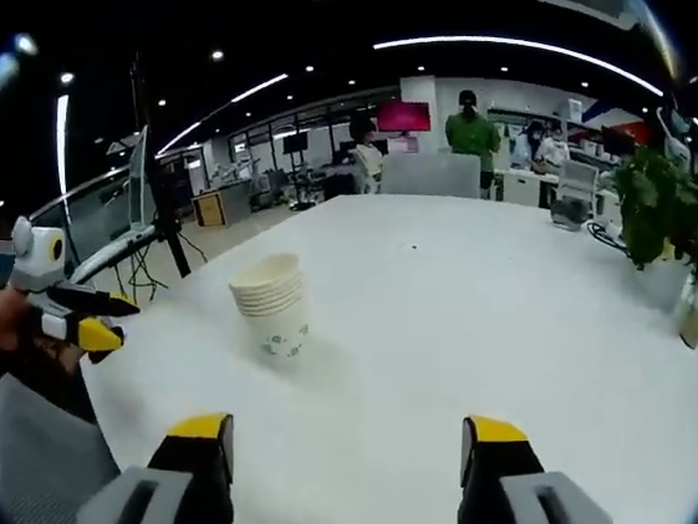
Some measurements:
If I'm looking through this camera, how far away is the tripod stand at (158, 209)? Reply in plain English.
The camera sees the tripod stand at (158, 209) at a depth of 59.7 centimeters.
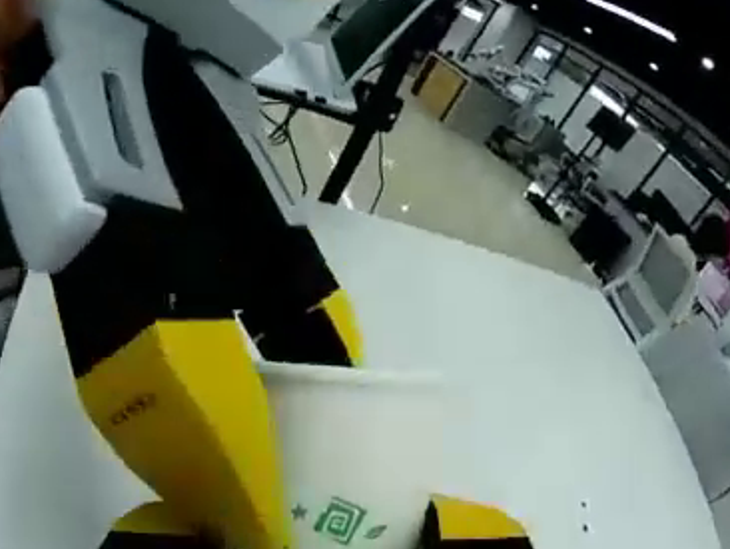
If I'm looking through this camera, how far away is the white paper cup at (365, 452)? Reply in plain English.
The camera sees the white paper cup at (365, 452) at a depth of 7.5 centimeters.
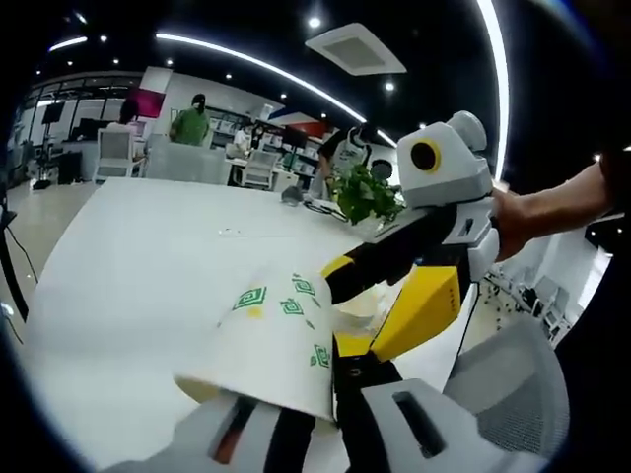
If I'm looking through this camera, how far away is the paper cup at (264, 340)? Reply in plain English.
The camera sees the paper cup at (264, 340) at a depth of 6.1 centimeters.
